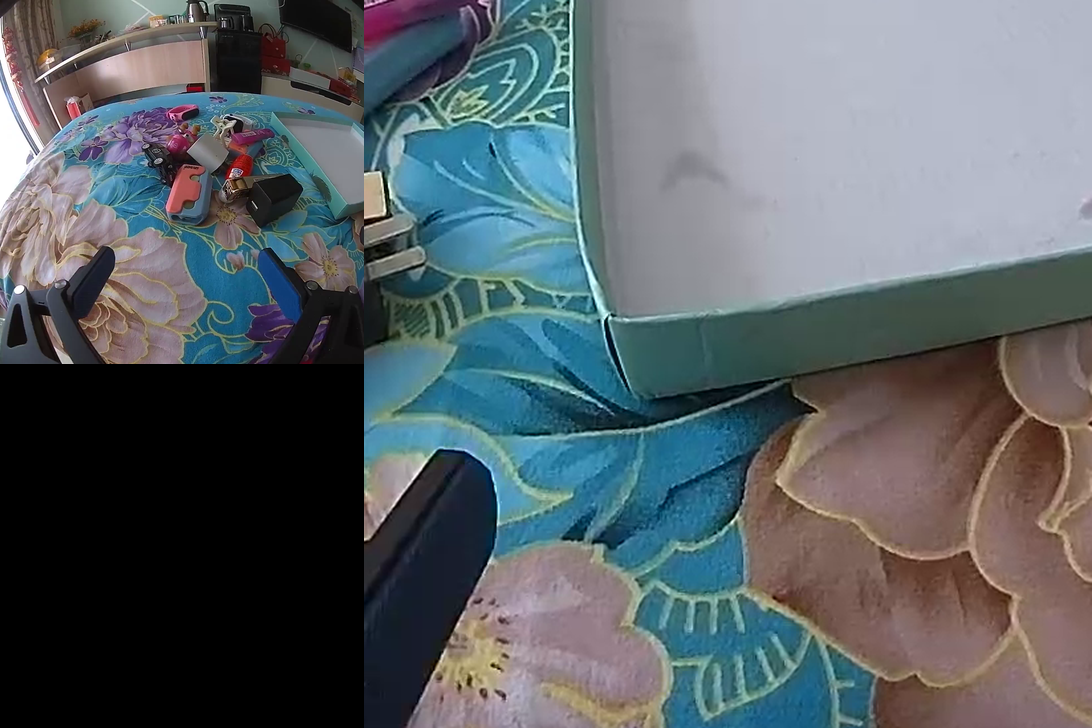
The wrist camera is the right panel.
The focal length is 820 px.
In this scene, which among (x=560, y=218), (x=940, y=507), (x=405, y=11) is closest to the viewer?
(x=940, y=507)

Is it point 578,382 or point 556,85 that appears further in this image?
point 556,85

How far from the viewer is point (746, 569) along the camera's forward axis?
0.160m

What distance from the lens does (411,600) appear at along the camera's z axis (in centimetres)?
9.0

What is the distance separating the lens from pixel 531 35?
26.2 cm

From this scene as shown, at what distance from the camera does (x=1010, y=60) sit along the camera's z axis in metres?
0.237

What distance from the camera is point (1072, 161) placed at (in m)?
0.213

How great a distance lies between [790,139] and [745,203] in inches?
1.06

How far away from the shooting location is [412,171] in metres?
0.227

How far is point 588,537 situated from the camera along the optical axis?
0.165 meters

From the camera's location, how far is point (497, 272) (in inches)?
7.98

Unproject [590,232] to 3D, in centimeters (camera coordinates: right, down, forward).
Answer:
(-3.1, -2.9, 18.0)

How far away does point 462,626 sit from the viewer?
0.154 m

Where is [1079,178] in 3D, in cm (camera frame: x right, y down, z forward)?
(9.9, -5.0, 20.9)

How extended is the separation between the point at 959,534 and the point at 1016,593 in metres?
0.017

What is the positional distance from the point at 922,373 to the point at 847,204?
0.053m

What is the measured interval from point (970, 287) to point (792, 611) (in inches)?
2.96

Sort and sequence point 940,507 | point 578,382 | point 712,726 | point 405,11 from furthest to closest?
point 405,11 → point 578,382 → point 940,507 → point 712,726

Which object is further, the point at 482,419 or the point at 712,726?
the point at 482,419

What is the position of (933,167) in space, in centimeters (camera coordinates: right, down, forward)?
(5.7, -5.3, 21.4)

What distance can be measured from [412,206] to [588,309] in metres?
0.068

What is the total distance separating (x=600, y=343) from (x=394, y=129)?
11.5cm

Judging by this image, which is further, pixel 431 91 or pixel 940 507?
pixel 431 91
